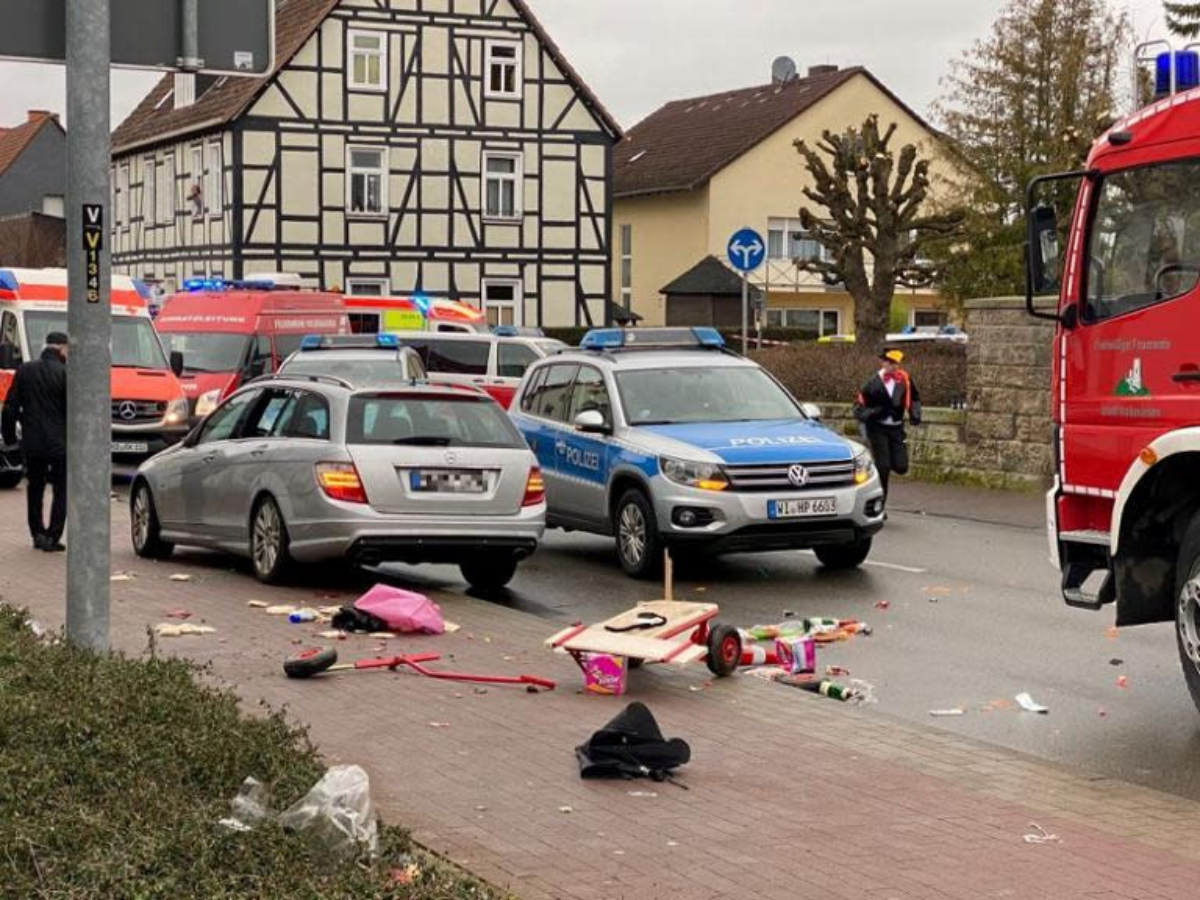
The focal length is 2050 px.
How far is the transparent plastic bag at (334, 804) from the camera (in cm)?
619.1
